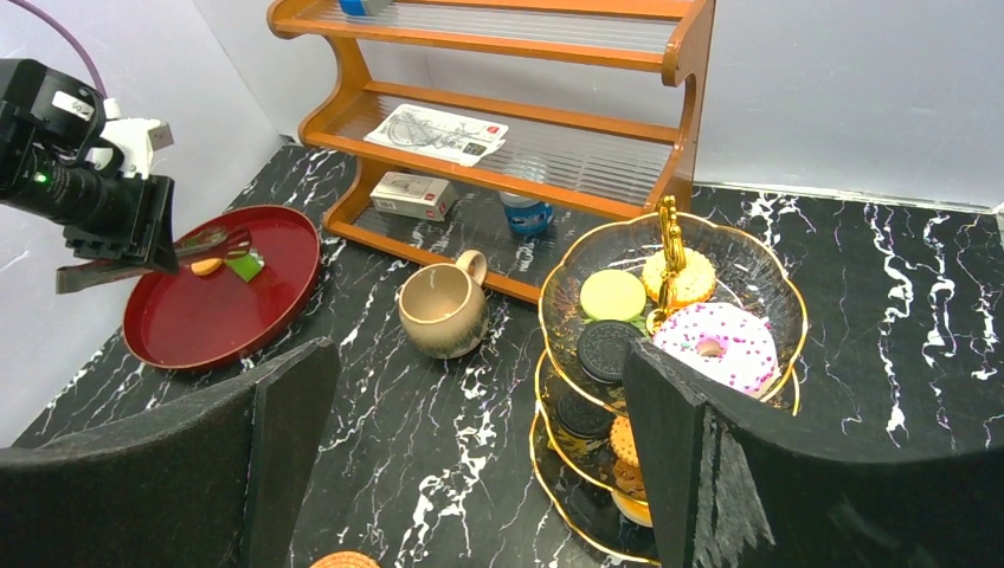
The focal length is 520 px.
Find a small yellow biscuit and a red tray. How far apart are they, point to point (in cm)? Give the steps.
Small yellow biscuit: at (695, 281), depth ≈ 34.0 cm
Red tray: at (200, 322), depth ≈ 73.3 cm
Difference in the image plane ≈ 56.5 cm
Depth difference = 73.3 − 34.0 = 39.3 cm
Total distance = √(difference in the image plane² + depth difference²) = √(56.5² + 39.3²) = 68.8 cm
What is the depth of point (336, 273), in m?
0.746
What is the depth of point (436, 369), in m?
0.615
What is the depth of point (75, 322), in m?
0.751
